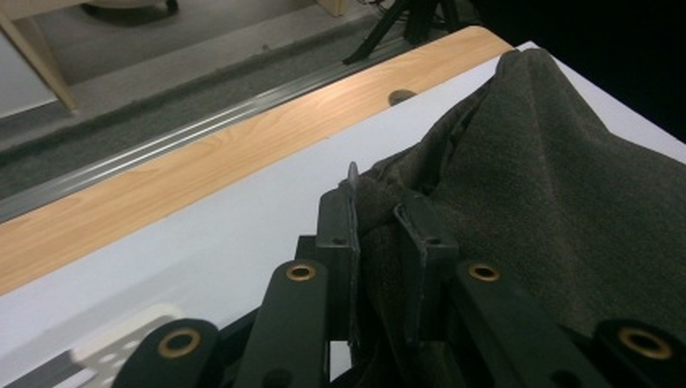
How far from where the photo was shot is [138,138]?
120.5 cm

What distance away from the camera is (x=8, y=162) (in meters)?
1.122

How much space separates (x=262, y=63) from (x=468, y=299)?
152.6cm

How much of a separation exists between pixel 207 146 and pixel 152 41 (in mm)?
1350

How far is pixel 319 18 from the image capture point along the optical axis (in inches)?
64.23

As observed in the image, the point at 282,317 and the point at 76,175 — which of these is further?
the point at 76,175

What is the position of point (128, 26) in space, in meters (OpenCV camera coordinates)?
(-0.935, -0.733, 1.518)

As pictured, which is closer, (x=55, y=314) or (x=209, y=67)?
(x=55, y=314)

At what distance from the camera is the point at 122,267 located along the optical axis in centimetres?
33.1

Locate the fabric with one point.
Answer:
[518,178]

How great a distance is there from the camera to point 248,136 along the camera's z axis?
0.453m

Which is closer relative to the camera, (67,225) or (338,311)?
(338,311)

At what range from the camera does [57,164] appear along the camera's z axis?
1130mm

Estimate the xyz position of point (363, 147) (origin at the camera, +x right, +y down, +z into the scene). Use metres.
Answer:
(0.025, -0.057, 0.428)

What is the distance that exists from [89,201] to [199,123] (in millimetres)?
923

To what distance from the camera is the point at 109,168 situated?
1.129 metres

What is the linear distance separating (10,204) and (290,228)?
45.87 inches

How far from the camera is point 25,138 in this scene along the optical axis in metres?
1.155
